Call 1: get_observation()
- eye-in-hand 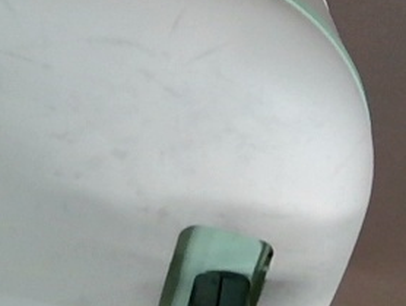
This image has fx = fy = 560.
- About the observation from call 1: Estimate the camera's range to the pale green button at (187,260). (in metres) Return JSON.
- {"answer_m": 0.154}
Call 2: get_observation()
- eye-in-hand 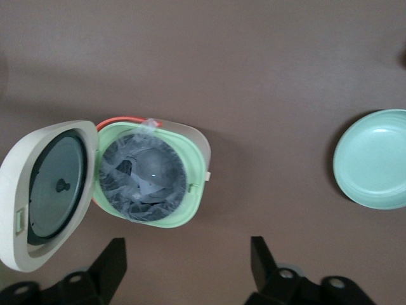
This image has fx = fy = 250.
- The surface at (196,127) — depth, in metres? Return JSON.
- {"answer_m": 0.520}
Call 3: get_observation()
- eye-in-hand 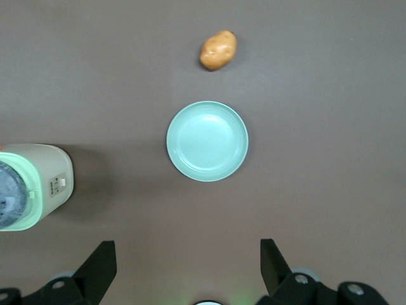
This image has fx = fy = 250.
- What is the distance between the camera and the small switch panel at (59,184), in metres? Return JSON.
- {"answer_m": 0.548}
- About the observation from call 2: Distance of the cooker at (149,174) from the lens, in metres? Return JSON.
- {"answer_m": 0.361}
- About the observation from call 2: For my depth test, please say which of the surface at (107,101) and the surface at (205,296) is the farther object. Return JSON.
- {"answer": "surface at (205,296)"}
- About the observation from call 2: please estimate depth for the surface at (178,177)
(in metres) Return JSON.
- {"answer_m": 0.357}
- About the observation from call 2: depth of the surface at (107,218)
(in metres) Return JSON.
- {"answer_m": 0.589}
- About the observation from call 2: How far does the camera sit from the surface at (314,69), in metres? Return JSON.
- {"answer_m": 0.469}
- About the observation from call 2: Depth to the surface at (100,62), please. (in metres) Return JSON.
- {"answer_m": 0.511}
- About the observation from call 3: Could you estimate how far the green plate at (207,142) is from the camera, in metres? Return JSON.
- {"answer_m": 0.614}
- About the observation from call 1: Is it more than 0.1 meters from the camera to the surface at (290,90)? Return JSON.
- {"answer": true}
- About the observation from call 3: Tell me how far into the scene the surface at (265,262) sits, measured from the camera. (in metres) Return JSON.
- {"answer_m": 0.124}
